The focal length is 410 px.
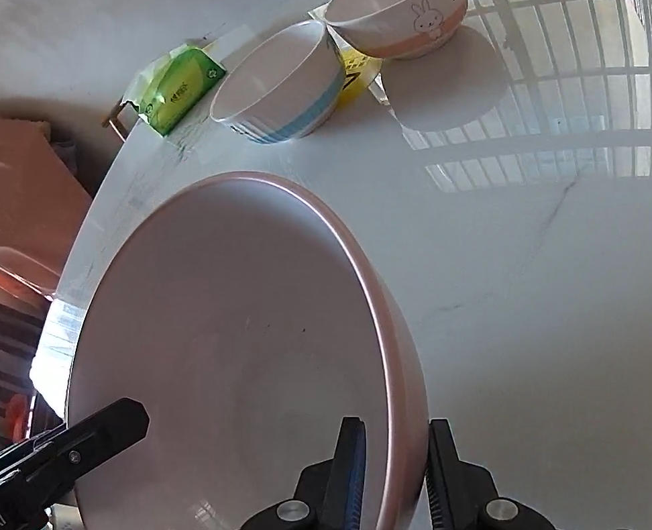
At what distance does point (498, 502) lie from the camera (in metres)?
0.067

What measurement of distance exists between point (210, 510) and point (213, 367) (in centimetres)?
6.5

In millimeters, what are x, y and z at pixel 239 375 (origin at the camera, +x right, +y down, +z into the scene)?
(-39, 47, 175)

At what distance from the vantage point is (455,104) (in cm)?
24.3

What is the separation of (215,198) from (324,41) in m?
0.184

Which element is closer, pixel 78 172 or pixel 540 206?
pixel 540 206

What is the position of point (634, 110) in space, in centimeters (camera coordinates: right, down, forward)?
(16.0, -9.3, 16.7)

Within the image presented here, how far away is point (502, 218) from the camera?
18.8 cm

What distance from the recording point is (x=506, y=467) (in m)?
0.136

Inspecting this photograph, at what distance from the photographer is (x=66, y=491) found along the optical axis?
0.122 meters

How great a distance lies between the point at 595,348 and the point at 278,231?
129 millimetres

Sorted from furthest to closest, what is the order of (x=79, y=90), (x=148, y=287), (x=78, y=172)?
(x=78, y=172)
(x=79, y=90)
(x=148, y=287)

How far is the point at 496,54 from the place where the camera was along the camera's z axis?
247 mm

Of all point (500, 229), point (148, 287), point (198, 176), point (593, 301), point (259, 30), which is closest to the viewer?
point (593, 301)

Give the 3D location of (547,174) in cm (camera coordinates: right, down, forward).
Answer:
(10.8, -4.9, 18.3)

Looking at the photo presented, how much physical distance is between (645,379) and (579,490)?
1.98 inches

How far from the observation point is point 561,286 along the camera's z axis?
0.156 metres

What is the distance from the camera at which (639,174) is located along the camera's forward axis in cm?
15.2

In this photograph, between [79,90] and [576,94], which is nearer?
[576,94]

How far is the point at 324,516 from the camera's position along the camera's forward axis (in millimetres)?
71

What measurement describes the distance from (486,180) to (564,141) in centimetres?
4.9

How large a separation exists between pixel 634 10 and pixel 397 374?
0.317 m

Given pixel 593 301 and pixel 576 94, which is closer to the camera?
pixel 593 301
